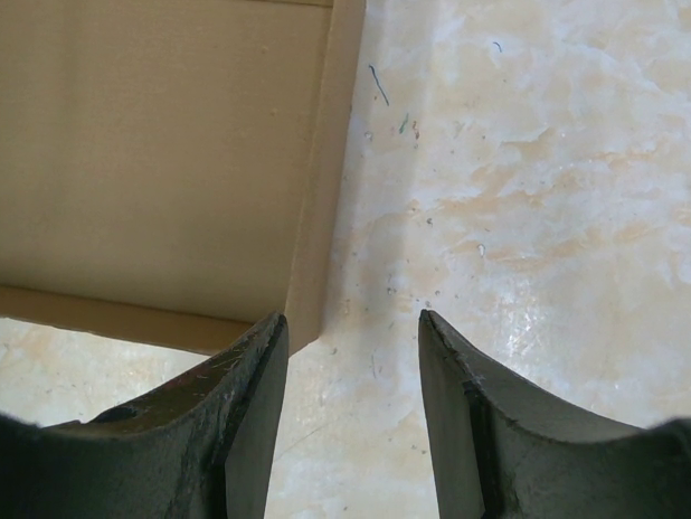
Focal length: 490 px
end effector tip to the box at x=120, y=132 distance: 8 in
